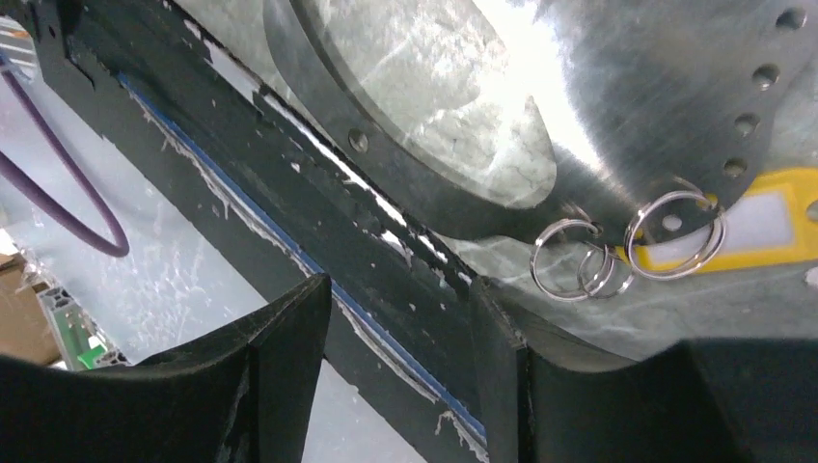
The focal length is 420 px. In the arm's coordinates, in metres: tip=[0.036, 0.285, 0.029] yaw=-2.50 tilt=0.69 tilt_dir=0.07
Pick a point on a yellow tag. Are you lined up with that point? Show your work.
Yellow tag: pixel (771, 238)
Where the gripper would land if lowered straight down: (427, 259)
Error right in the image ≈ 0.095 m
Error up in the image ≈ 0.040 m
Image right, in the arm's axes = (cos(yaw), sin(yaw)) = (cos(-2.50), sin(-2.50)) = (-0.801, -0.598)
Image up, in the arm's axes = (-sin(yaw), cos(yaw)) = (0.598, -0.801)
Move = error right × image right + error up × image up = 0.095 × (-0.801, -0.598) + 0.040 × (0.598, -0.801) = (-0.052, -0.089) m
Target = tip + move = (0.036, 0.285) + (-0.052, -0.089) = (-0.016, 0.196) m
Length of the move = √((-0.052)² + (-0.089)²) = 0.103 m
Lined up (within 0.02 m)? 0.103 ≥ 0.02, so no
